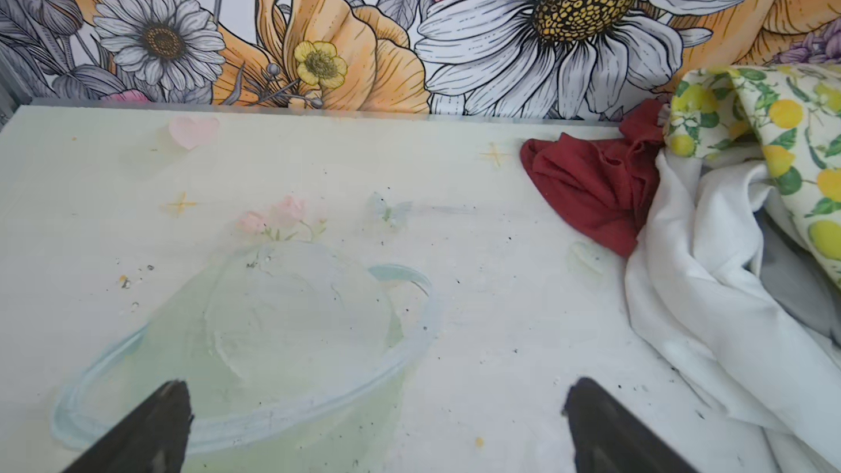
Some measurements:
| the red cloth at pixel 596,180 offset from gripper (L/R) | right 21.8 cm |
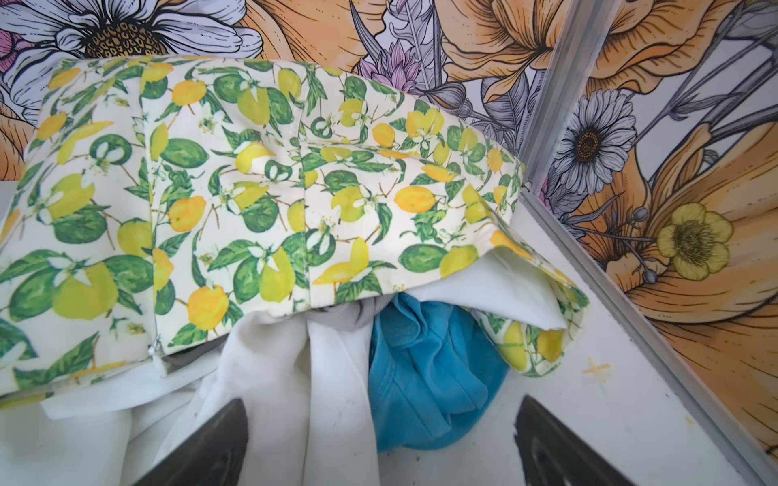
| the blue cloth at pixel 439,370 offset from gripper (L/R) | right 3.5 cm |
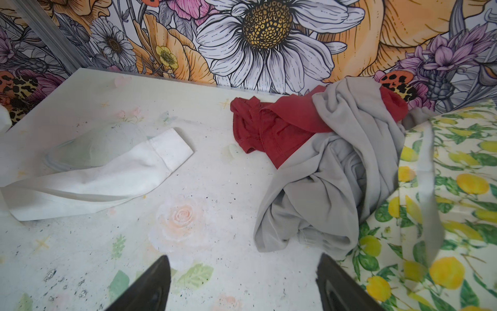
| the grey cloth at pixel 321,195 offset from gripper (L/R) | right 10.2 cm |
